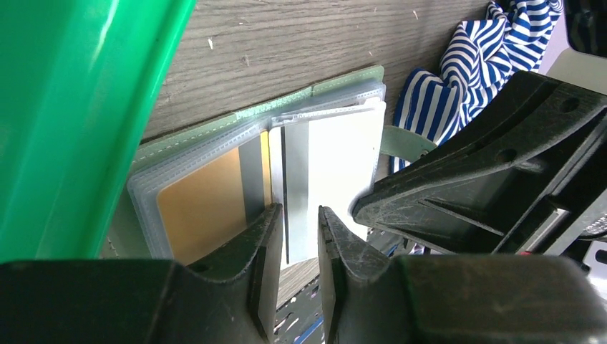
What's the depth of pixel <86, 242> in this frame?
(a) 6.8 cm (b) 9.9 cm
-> a
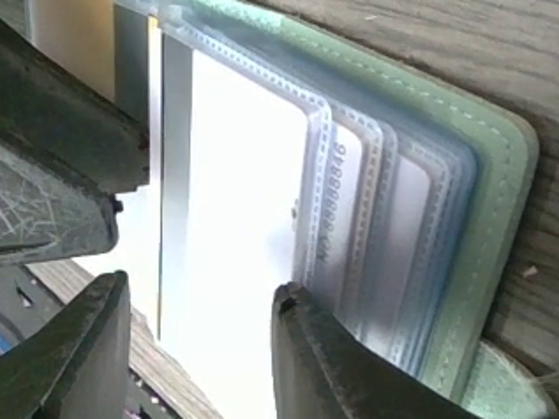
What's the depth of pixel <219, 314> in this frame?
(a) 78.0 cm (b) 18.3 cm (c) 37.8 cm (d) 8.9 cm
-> b
